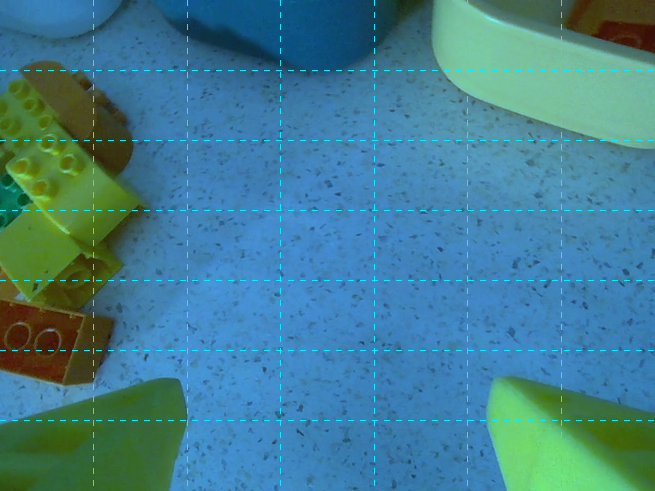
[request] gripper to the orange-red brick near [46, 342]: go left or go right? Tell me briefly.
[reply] The orange-red brick near [46, 342]? left.
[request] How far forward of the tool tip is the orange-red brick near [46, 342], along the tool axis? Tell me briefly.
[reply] 7 centimeters in the pointing direction.
